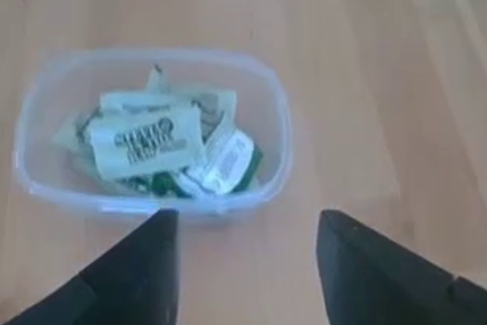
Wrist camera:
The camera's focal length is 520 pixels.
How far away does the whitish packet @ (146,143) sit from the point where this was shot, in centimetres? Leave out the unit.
27.9
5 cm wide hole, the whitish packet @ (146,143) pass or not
Yep
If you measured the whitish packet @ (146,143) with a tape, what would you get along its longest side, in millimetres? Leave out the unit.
59
